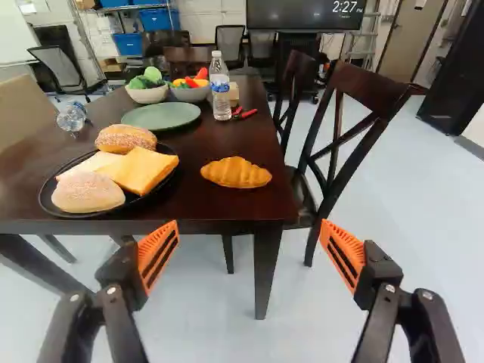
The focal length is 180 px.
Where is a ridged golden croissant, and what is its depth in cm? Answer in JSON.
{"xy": [234, 172], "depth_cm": 34.0}
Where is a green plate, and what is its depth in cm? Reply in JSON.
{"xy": [169, 115], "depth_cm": 65.0}
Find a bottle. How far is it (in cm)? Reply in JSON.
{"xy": [217, 72], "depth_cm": 52.9}
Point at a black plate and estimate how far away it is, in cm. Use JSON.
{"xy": [49, 185], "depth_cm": 35.2}
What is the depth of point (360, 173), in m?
1.532
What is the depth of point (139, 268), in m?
0.120
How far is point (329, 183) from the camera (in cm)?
67.9
